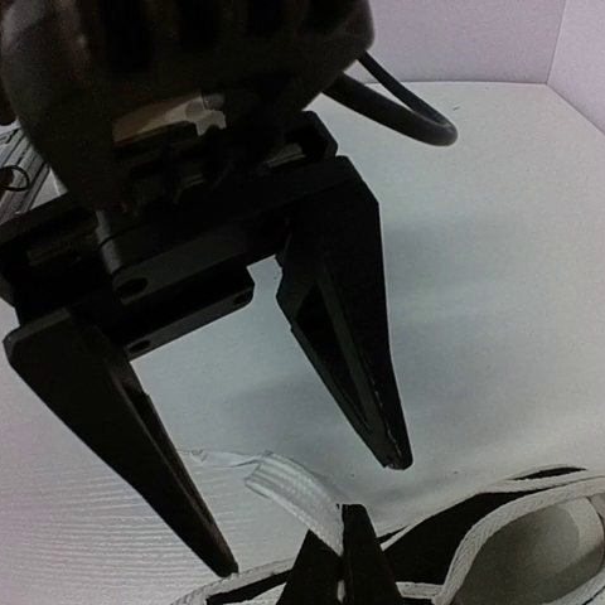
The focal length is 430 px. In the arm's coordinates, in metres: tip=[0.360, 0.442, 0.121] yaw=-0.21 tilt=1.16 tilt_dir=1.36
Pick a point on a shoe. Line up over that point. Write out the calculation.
Shoe: at (548, 535)
Going straight down, the gripper lands at: (343, 569)
Error right in the image ≈ 0.093 m
Error up in the image ≈ 0.004 m
Image right, in the arm's axes = (cos(yaw), sin(yaw)) = (cos(-0.21), sin(-0.21)) = (0.978, -0.208)
Image up, in the arm's axes = (-sin(yaw), cos(yaw)) = (0.208, 0.978)
Move = error right × image right + error up × image up = 0.093 × (0.978, -0.208) + 0.004 × (0.208, 0.978) = (0.092, -0.015) m
Target = tip + move = (0.360, 0.442) + (0.092, -0.015) = (0.452, 0.427) m
Length of the move = √(0.092² + (-0.015)²) = 0.093 m
Lined up before the move (within 0.02 m)? 0.093 ≥ 0.02, so no
